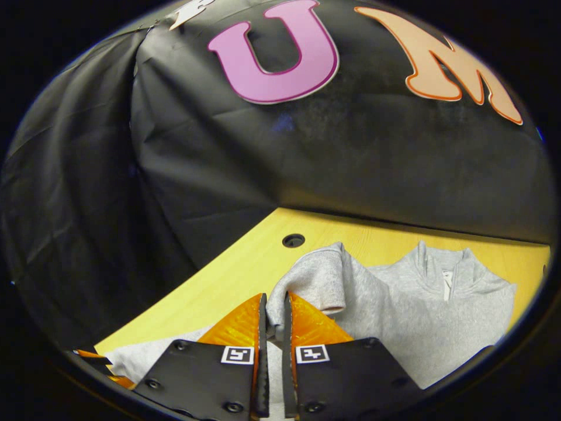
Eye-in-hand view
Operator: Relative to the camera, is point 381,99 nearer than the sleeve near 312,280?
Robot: No
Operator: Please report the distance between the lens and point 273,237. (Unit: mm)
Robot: 393 millimetres
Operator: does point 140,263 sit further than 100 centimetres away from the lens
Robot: No
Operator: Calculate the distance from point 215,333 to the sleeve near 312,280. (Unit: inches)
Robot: 3.7 inches
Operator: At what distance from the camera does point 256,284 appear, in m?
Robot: 0.278 metres
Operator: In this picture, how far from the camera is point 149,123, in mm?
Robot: 463 millimetres
